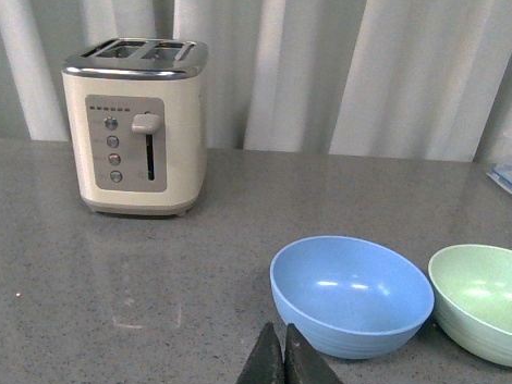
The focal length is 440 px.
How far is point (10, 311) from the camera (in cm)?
38.7
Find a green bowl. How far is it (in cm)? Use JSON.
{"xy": [508, 302], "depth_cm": 40.4}
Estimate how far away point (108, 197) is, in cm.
50.8
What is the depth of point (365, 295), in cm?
40.4
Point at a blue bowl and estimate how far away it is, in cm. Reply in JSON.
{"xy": [352, 295], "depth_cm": 40.5}
